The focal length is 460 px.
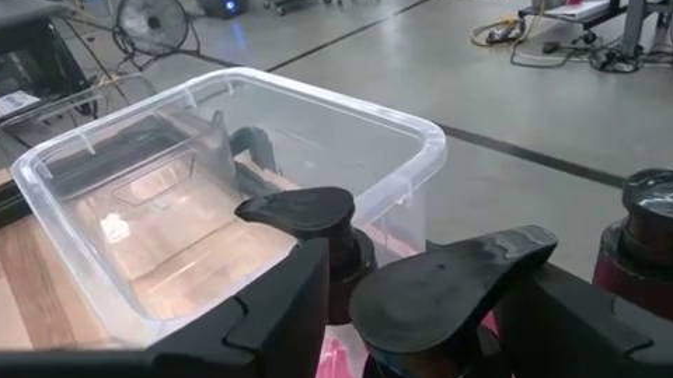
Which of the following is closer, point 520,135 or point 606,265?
point 606,265

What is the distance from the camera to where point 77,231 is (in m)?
0.237

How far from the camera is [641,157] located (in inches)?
66.27

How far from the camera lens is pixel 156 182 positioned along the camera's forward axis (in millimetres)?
394

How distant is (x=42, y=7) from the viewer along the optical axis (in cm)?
93.0

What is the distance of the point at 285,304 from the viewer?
0.072 m

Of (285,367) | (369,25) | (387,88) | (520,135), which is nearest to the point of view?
(285,367)

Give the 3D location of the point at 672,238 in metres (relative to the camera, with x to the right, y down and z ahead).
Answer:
(0.083, 0.012, 0.107)

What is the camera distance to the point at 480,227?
1.566 meters

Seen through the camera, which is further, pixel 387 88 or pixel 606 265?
pixel 387 88

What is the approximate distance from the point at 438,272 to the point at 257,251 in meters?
0.350

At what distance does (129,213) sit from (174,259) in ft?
0.212

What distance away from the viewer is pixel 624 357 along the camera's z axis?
2.20 inches

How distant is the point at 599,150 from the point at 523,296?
198.6cm

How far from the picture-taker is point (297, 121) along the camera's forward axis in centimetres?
35.0

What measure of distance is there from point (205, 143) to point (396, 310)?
0.360 m

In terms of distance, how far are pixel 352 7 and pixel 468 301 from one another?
431.2 centimetres

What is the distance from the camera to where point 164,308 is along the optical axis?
0.378m

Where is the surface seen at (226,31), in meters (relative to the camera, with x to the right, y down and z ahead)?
(-1.002, -1.448, 4.176)

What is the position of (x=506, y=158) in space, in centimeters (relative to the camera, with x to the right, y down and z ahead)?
(71.4, -12.7, 185.0)

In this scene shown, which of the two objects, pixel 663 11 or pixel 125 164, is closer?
pixel 125 164

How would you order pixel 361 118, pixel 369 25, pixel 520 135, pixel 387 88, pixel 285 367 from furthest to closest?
pixel 369 25, pixel 387 88, pixel 520 135, pixel 361 118, pixel 285 367

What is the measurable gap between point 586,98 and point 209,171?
86.30 inches
